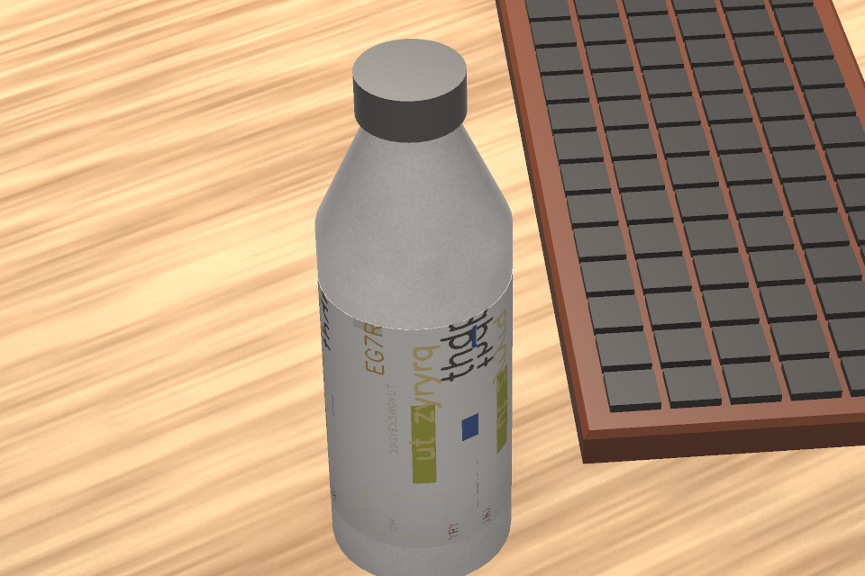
Operator: Need depth of pixel <384, 394> from the camera. [cm] Just the number.
Robot: 65.6
Operator: Which is the far one, the bottle at <416, 324> or pixel <526, 34>?
Robot: pixel <526, 34>
Operator: Would you say pixel <438, 269> or pixel <723, 13> is farther from the camera?
Robot: pixel <723, 13>
Operator: Depth reading at pixel <302, 211>? [cm] Just the number.
Robot: 84.7
